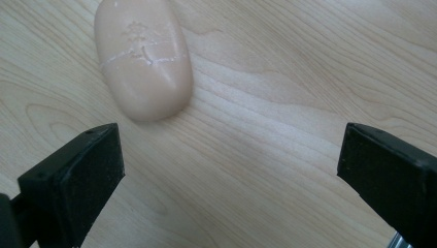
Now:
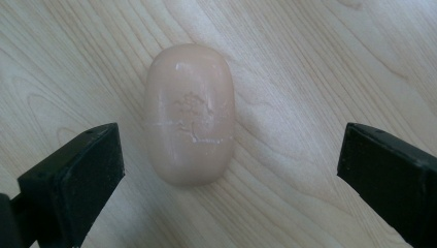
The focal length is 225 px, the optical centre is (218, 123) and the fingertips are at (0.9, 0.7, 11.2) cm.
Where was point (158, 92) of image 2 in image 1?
[104, 31]
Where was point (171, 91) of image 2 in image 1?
[116, 25]
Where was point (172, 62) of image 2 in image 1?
[111, 1]
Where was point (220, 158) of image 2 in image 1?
[179, 76]
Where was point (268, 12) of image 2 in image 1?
out of view
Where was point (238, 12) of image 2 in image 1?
out of view
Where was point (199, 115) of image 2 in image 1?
[147, 39]
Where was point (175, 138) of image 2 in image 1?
[131, 66]
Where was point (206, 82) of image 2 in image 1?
[145, 9]
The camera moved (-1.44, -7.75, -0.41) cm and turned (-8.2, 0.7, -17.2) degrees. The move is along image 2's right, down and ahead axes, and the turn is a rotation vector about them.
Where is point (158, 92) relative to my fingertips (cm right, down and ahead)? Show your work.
Match in image 1: (104, 31)
Lens distortion: small
Without the rotation = (104, 31) rotated by (8.2, -0.7, 17.2) degrees = (131, -43)
Shift in y = -43 − 92 = -135 px
Pixels from centre = -43 − 123 = -166 px
Depth = (focal length × move down − pixels from centre × move ahead) / shift = (225 × (-7.75) − (-166) × (-0.41)) / (-135) = (-1743.75 − 68.06) / (-135) = -1811.81 / (-135) = 13.4 cm
Right of the camera = (x − centre x) × depth / focal length = (158 − 218) × 13.4 / 225 = -3.6 cm
Down from the camera = (y − centre y) × depth / focal length = (92 − 123) × 13.4 / 225 = -1.8 cm
From the fingertips = (right, down, depth) − fingertips = (-3.6, -1.8, 13.4) − (0.9, 0.7, 11.2) = (-4.5, -2.5, 2.2) cm
Would closing now pinch that exact spot? no
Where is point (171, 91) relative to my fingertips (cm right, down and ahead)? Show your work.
Match in image 1: (116, 25)
Lens distortion: small
Without the rotation = (116, 25) rotated by (8.2, -0.7, 17.2) degrees = (145, -46)
Shift in y = -46 − 91 = -137 px
Pixels from centre = -46 − 123 = -169 px
Depth = (focal length × move down − pixels from centre × move ahead) / shift = (225 × (-7.75) − (-169) × (-0.41)) / (-137) = (-1743.75 − 69.29) / (-137) = -1813.04 / (-137) = 13.2 cm
Right of the camera = (x − centre x) × depth / focal length = (171 − 218) × 13.2 / 225 = -2.8 cm
Down from the camera = (y − centre y) × depth / focal length = (91 − 123) × 13.2 / 225 = -1.9 cm
From the fingertips = (right, down, depth) − fingertips = (-2.8, -1.9, 13.2) − (0.9, 0.7, 11.2) = (-3.7, -2.6, 2.0) cm
Would closing now pinch that exact spot? no
